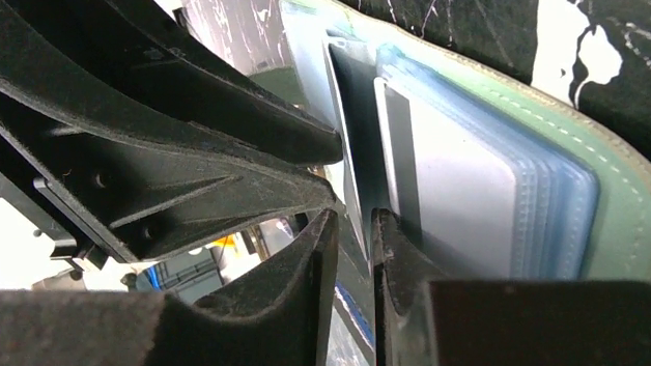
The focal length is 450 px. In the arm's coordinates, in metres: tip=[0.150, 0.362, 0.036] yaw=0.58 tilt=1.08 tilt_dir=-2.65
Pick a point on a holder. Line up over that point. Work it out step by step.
Holder: pixel (629, 212)
Spot straight below the gripper: (407, 193)
Error right in the image: about 0.066 m
Error up in the image: about 0.064 m, ignoring height (the point only appears below the landing spot because of the viewpoint)
Image right, in the arm's axes = (cos(yaw), sin(yaw)) = (cos(0.58), sin(0.58)) = (0.836, 0.548)
Image up, in the arm's axes = (-sin(yaw), cos(yaw)) = (-0.548, 0.836)
Move = error right * image right + error up * image up = 0.066 * (0.836, 0.548) + 0.064 * (-0.548, 0.836) = (0.020, 0.090) m
New position = tip + move = (0.150, 0.362) + (0.020, 0.090) = (0.170, 0.452) m
Length of the move = sqrt(0.020^2 + 0.090^2) = 0.092 m
Lined up to begin with (within 0.02 m)? 0.092 >= 0.02, so no
